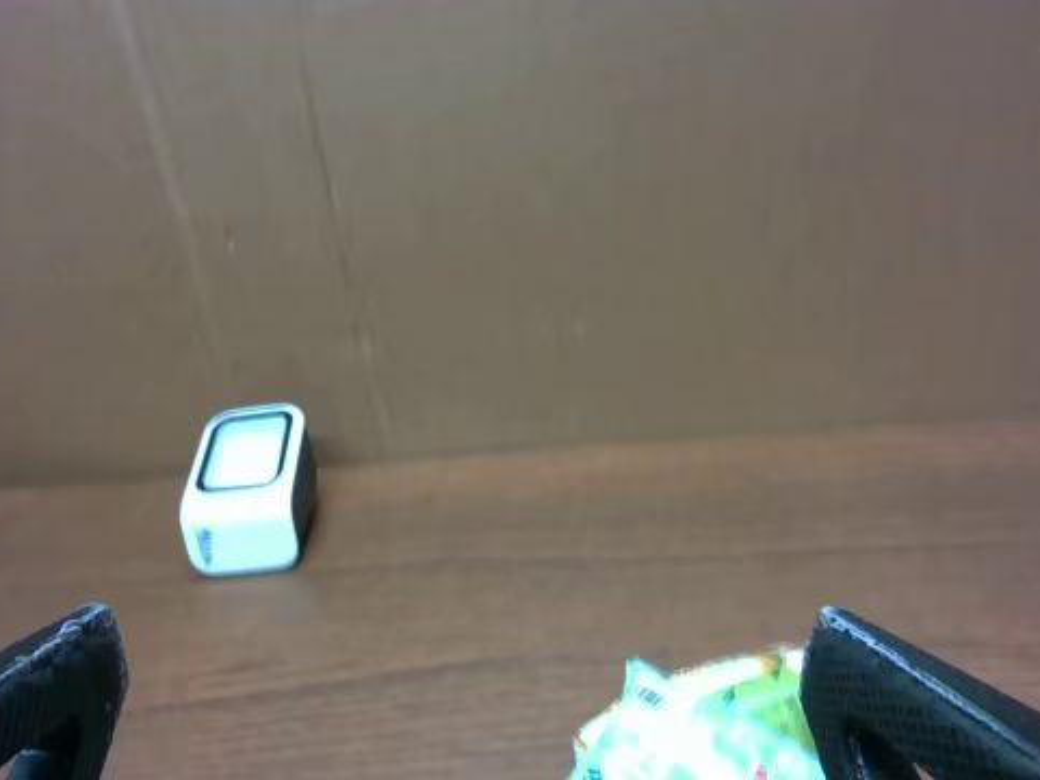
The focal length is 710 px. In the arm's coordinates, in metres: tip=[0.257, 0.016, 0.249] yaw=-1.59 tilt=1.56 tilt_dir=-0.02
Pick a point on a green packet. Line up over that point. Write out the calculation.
Green packet: at (698, 724)
Where the gripper would land: below the image
Gap right in the image ≈ 0.073 m
Gap up in the image ≈ 0.137 m
Image right, in the arm's axes = (cos(yaw), sin(yaw)) = (cos(-1.59), sin(-1.59)) = (-0.019, -1.000)
Image up, in the arm's axes = (-sin(yaw), cos(yaw)) = (1.000, -0.019)
Move = gap right × image right + gap up × image up = 0.073 × (-0.019, -1.000) + 0.137 × (1.000, -0.019) = (0.136, -0.076) m
Goal = tip + move = (0.257, 0.016) + (0.136, -0.076) = (0.393, -0.060) m
Distance to move = √(0.136² + (-0.076)²) = 0.156 m
Lined up before moving (within 0.02 m)? 0.156 ≥ 0.02, so no
